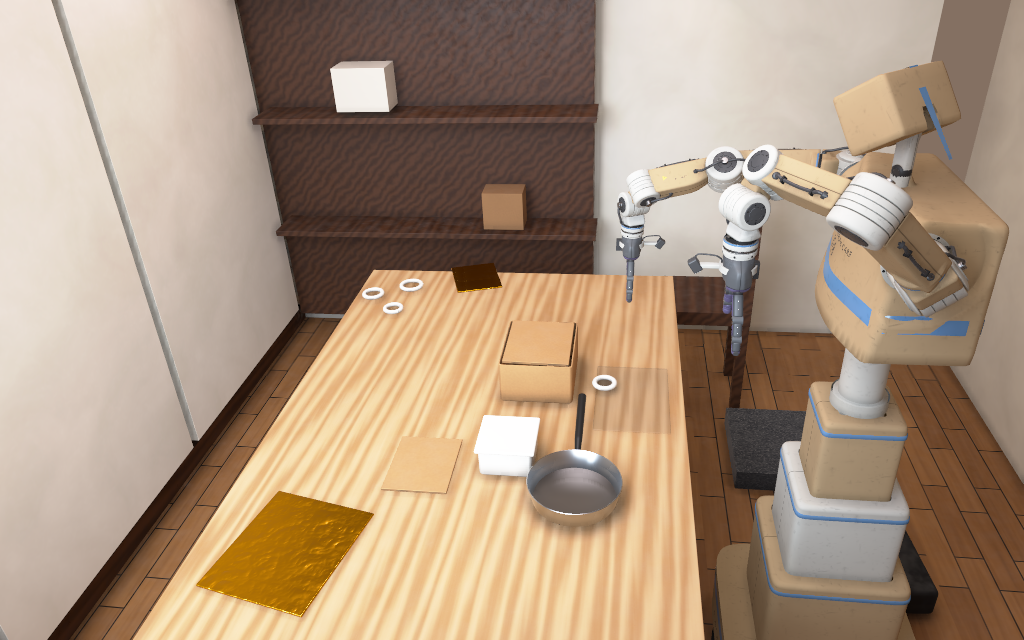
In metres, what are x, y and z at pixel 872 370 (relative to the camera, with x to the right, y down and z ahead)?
(0.791, 0.111, 1.704)

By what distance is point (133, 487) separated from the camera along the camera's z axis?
2.608 meters

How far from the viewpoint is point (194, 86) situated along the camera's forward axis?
2.901 m

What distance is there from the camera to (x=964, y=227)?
1.368m

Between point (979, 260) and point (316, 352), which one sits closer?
point (979, 260)

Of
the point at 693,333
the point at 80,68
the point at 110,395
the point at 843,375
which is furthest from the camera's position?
the point at 693,333

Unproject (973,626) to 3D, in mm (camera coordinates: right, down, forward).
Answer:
(1390, 923, 2340)

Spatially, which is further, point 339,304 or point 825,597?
point 339,304

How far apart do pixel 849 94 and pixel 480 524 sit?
116.9 cm

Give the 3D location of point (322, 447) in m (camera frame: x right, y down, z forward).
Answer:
(-0.490, 0.329, 2.007)

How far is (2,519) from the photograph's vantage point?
2057 mm

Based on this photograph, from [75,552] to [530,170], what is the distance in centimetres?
225.7

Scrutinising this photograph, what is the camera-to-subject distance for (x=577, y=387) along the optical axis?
86.13 inches

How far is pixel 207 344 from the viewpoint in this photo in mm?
3046

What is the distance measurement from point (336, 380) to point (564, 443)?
725 mm

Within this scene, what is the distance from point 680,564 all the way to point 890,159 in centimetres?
97.0

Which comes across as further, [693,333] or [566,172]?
[693,333]

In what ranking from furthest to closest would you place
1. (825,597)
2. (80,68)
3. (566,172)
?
(566,172) > (80,68) > (825,597)

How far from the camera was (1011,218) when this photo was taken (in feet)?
9.833

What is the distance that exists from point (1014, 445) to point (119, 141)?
3341mm

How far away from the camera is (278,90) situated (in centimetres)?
344.3

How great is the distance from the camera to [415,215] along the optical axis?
3656 mm

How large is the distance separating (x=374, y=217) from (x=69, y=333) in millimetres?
1622
